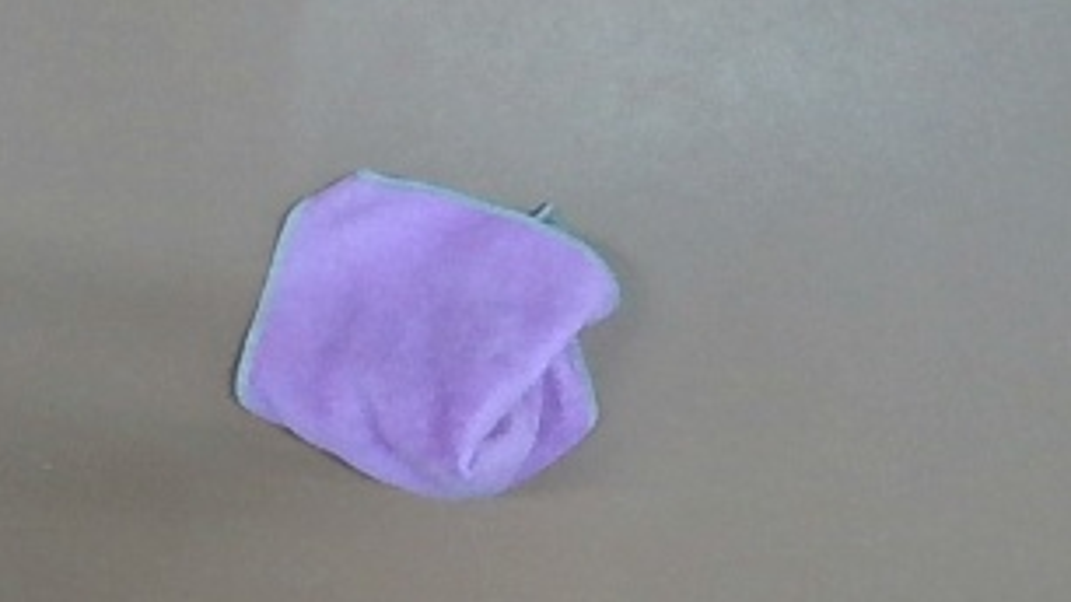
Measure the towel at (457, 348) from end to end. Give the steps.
Real size: about 15.9 cm
Opposite edges: (263, 294), (589, 386)
Size in pixels = sqrt((589 - 263)^2 + (386 - 294)^2) = 339 px
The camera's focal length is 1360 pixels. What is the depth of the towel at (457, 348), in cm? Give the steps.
Distance from the camera = focal length * real size / size in pixels = 1360 * 15.9 / 339 = 63.8 cm
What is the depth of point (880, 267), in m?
0.641
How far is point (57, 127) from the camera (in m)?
0.636
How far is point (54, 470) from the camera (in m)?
0.648
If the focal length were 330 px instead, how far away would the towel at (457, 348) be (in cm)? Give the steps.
Distance from the camera = focal length * real size / size in pixels = 330 * 15.9 / 339 = 15.5 cm
